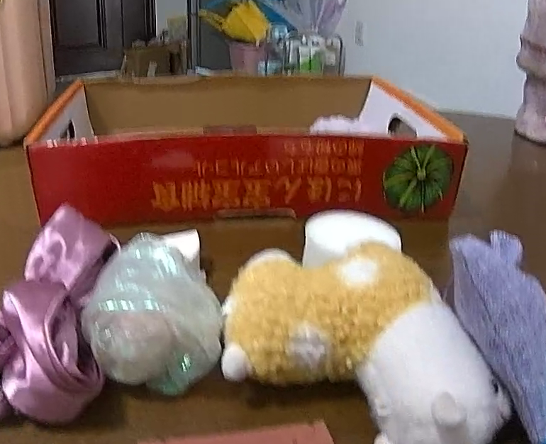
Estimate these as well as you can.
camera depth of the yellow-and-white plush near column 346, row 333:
0.22 metres
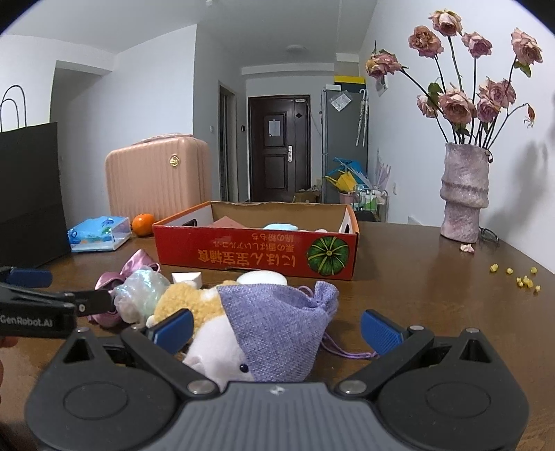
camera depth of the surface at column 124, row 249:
0.50 metres
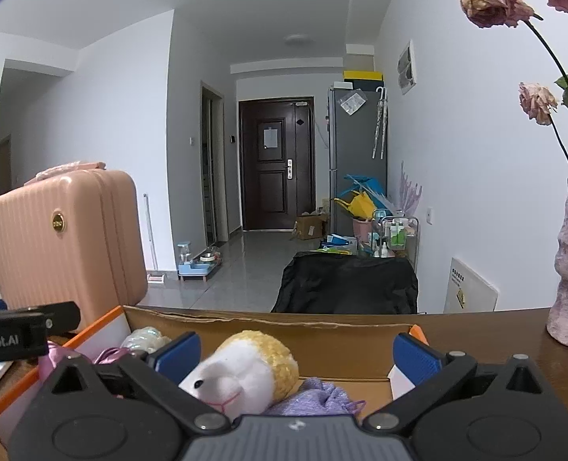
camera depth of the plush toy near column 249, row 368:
0.15 metres
